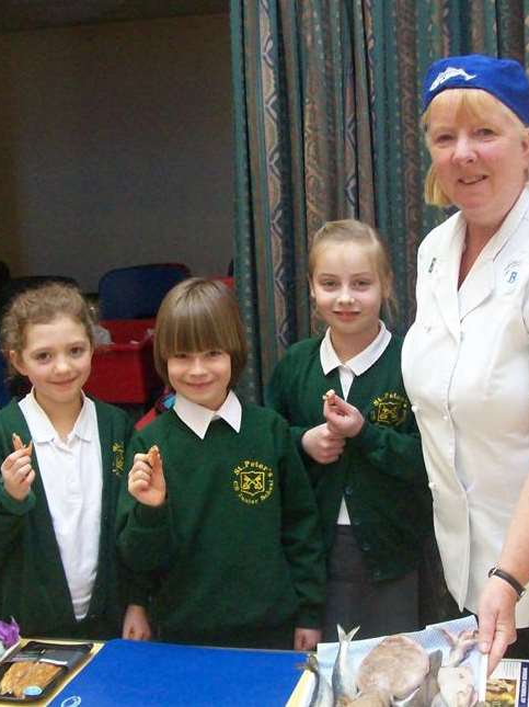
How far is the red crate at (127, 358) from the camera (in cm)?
310.7
